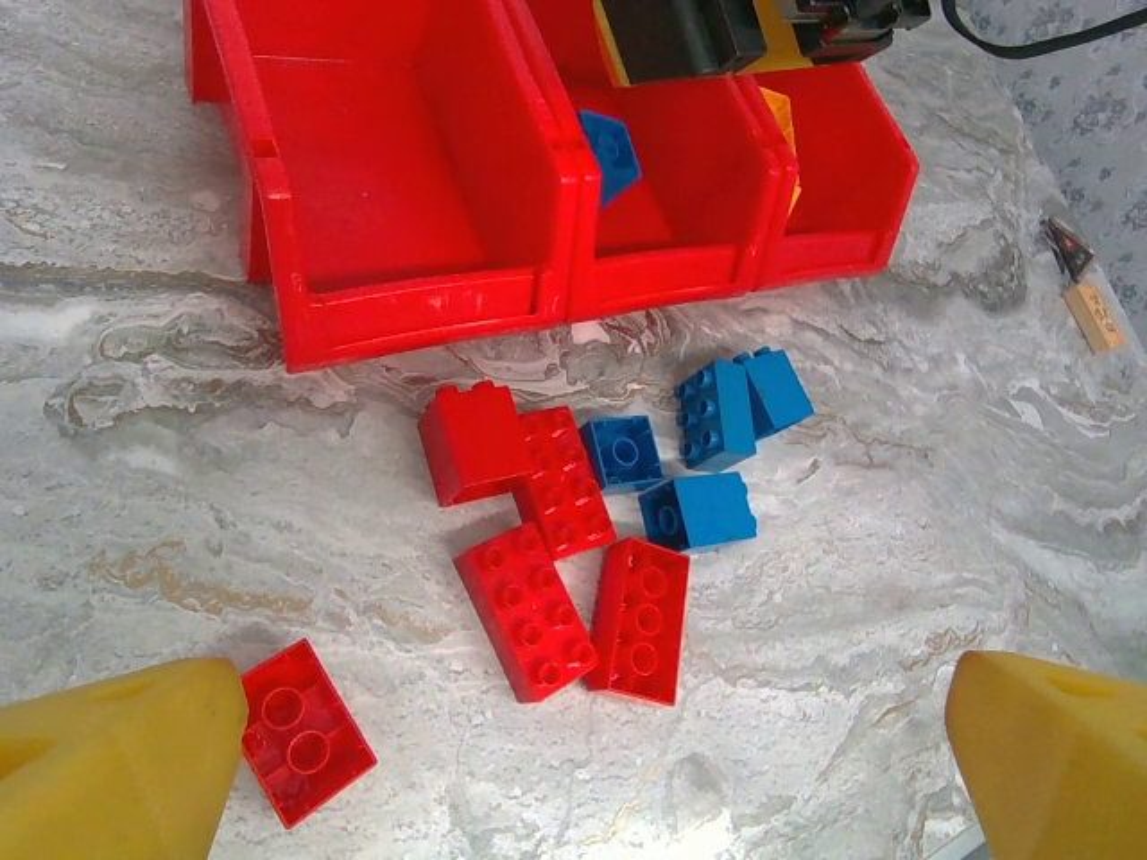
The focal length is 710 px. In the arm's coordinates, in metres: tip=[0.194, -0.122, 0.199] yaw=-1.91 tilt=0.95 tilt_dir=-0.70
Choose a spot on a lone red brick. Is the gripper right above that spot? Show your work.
Lone red brick: at (305, 730)
Spot straight below the gripper: (357, 722)
Error right in the picture: about -0.020 m
Error up in the picture: about -0.004 m
Picture right, in the arm's axes = (cos(yaw), sin(yaw)) = (cos(-1.91), sin(-1.91)) = (-0.333, -0.943)
Picture up, in the arm's axes = (-sin(yaw), cos(yaw)) = (0.943, -0.333)
Move = error right * picture right + error up * picture up = -0.020 * (-0.333, -0.943) + (-0.004) * (0.943, -0.333) = (0.003, 0.020) m
Goal = tip + move = (0.194, -0.122) + (0.003, 0.020) = (0.197, -0.102) m
Distance to move = sqrt(0.003^2 + 0.020^2) = 0.02022 m
Lined up (within 0.02 m)? 0.02022 >= 0.02, so no
